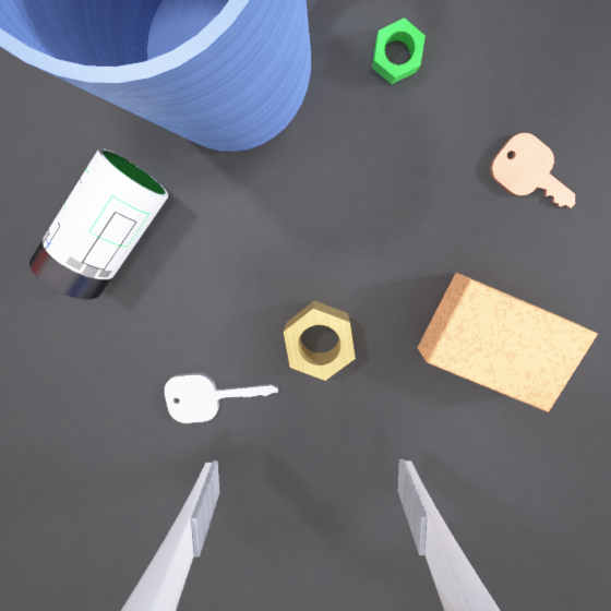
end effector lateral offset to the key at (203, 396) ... Left by 5.7 centimetres.
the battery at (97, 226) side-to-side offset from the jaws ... Left by 8.9 centimetres.
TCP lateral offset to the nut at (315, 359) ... Right by 0.4 centimetres.
